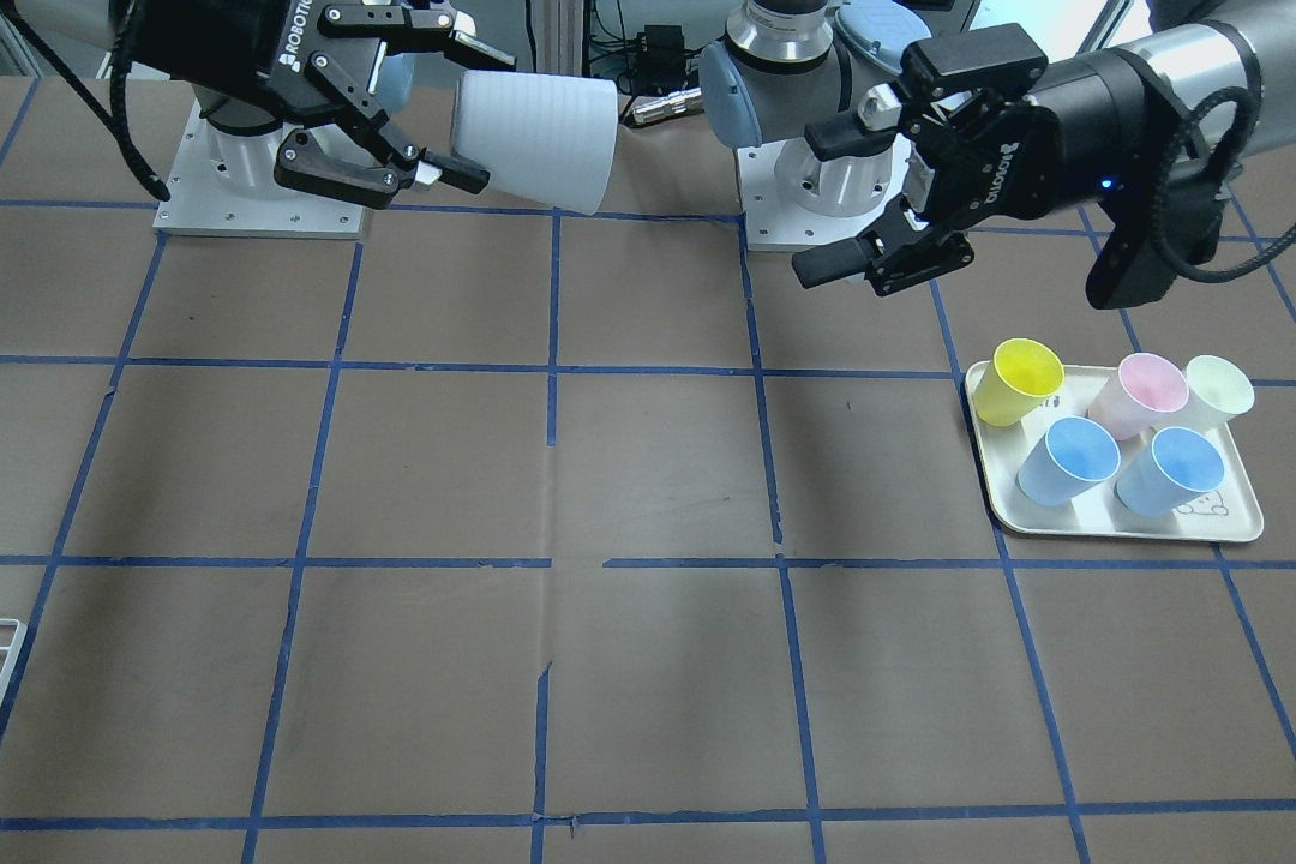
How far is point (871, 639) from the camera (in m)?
0.83
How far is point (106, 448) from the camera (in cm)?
89.7
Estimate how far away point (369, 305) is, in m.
1.00
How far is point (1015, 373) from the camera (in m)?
0.95
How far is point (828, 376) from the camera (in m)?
0.98
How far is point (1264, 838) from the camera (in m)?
0.75
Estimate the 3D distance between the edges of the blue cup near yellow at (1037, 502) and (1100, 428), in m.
0.10
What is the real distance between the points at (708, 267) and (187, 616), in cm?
70.2
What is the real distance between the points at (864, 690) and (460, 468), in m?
0.47
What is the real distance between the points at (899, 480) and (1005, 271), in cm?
36.5
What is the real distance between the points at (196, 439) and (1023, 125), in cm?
83.4
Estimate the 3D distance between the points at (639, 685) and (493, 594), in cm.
16.9
